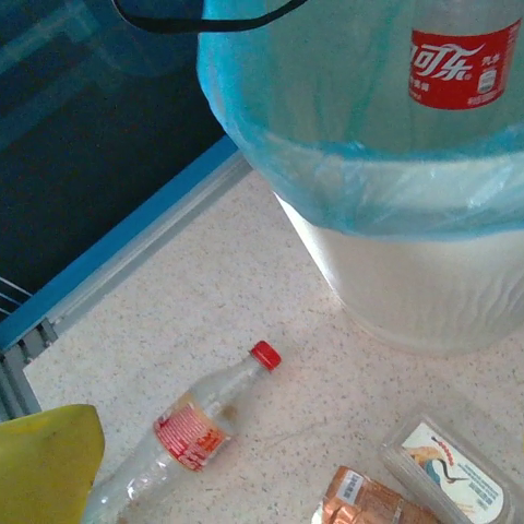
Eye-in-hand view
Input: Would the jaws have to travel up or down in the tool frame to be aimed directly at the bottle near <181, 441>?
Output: Go down.
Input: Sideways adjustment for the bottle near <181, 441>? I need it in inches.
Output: About 4.4 inches to the left.
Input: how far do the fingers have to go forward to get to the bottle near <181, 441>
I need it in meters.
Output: Still 0.197 meters.
